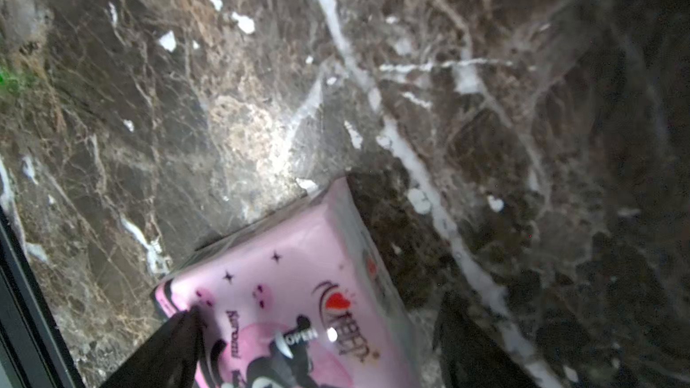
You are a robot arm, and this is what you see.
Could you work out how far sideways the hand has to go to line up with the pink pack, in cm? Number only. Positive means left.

0.2

